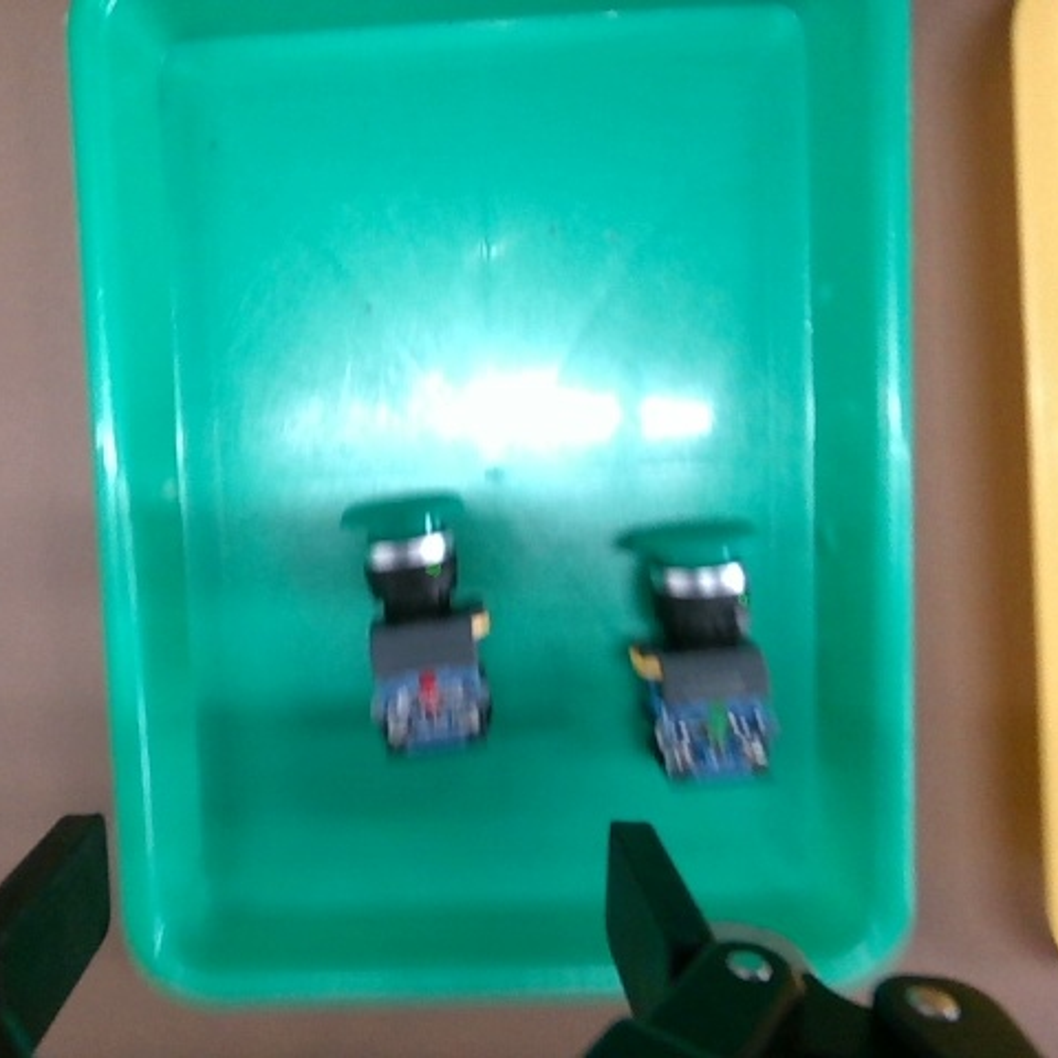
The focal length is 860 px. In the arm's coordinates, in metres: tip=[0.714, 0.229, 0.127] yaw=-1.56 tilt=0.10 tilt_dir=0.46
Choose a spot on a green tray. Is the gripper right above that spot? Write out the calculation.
Green tray: pixel (505, 265)
Spot straight below the gripper: (398, 717)
Gap right in the picture ≈ 0.037 m
Gap up in the picture ≈ 0.145 m
Picture right, in the arm's axes = (cos(yaw), sin(yaw)) = (cos(-1.56), sin(-1.56)) = (0.011, -1.000)
Picture up, in the arm's axes = (-sin(yaw), cos(yaw)) = (1.000, 0.011)
Move = gap right × picture right + gap up × picture up = 0.037 × (0.011, -1.000) + 0.145 × (1.000, 0.011) = (0.145, -0.035) m
Goal = tip + move = (0.714, 0.229) + (0.145, -0.035) = (0.859, 0.194) m
Distance to move = √(0.145² + (-0.035)²) = 0.149 m
Lined up (within 0.02 m)? 0.149 ≥ 0.02, so no
